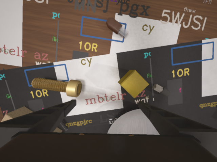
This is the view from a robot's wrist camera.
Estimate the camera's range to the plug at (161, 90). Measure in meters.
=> 0.148
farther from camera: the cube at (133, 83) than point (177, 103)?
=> No
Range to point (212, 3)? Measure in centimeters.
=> 14.1
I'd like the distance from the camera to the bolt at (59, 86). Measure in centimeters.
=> 13.4
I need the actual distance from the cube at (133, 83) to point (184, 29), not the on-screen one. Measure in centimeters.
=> 14.5
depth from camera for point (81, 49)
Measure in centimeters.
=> 15.0
